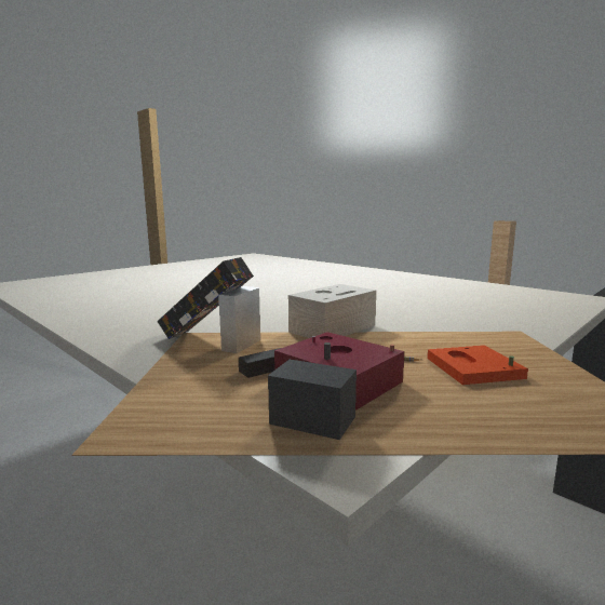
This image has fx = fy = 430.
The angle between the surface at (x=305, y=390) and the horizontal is 90°.
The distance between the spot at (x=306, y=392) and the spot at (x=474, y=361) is 33 cm.
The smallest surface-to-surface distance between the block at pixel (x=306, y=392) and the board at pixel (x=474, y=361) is 19 cm.
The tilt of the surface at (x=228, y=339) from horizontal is 90°.
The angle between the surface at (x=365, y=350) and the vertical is 90°.
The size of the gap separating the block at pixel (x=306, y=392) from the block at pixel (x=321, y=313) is 26 cm.
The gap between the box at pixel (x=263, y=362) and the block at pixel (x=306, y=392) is 11 cm.
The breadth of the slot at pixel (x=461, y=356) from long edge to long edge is 3 cm.
